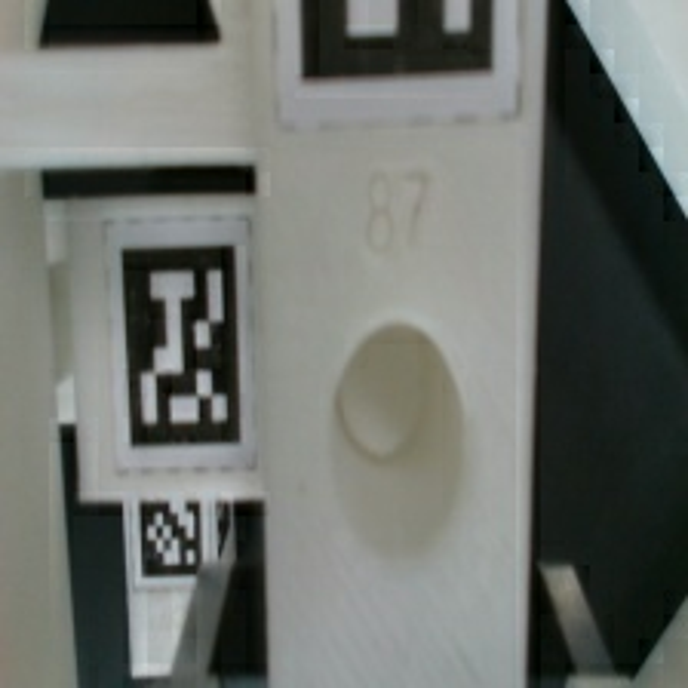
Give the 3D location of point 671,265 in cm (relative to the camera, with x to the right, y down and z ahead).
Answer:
(10.8, -1.4, 16.4)

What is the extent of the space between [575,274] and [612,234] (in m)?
0.01

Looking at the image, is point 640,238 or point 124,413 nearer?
point 124,413

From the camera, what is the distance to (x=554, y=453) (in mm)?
173

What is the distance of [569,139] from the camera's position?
162 mm

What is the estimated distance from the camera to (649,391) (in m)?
0.17

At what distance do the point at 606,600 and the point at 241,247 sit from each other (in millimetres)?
157

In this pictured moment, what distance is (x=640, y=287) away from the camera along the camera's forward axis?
0.542 feet

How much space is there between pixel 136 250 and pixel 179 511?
0.306 feet

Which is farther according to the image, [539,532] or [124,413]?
[539,532]

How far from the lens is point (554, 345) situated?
169 mm

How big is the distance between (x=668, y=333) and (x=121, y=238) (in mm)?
170

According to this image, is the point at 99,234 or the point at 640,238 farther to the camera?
the point at 640,238

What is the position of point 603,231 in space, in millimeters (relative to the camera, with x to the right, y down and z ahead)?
(86, -20, 164)

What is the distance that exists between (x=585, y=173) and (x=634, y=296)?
2.9 centimetres

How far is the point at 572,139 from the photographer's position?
6.39 inches

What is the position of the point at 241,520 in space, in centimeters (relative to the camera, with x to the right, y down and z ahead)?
(-3.9, 3.7, 17.5)

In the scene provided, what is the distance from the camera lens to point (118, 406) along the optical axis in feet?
0.29

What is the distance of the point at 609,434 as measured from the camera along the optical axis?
0.17 metres

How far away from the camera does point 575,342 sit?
168 millimetres
